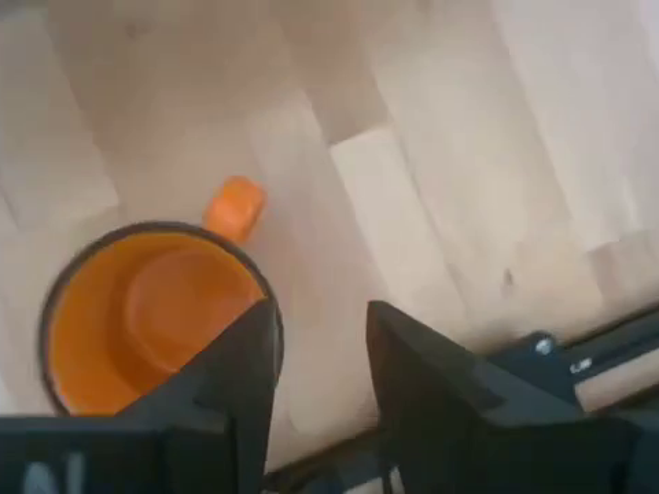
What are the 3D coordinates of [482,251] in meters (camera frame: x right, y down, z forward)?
(0.104, 0.003, 0.317)

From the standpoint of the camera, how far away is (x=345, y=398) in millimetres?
310

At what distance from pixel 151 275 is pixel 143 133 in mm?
95

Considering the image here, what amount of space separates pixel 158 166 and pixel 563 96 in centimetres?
27.8

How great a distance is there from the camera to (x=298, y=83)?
0.29 m

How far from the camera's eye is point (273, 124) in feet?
0.97

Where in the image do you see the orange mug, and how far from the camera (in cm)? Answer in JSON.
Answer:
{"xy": [146, 330], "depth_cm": 28.6}

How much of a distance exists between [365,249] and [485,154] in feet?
0.34

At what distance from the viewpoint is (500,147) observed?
12.33 inches

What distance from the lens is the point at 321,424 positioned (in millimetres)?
309

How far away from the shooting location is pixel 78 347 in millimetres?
220

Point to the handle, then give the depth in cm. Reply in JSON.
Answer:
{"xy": [236, 206], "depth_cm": 22.2}

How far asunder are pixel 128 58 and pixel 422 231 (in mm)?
229

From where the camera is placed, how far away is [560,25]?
310mm

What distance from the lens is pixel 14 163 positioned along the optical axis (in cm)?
27.9

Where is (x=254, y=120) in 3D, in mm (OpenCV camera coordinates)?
(-51, -85, 294)
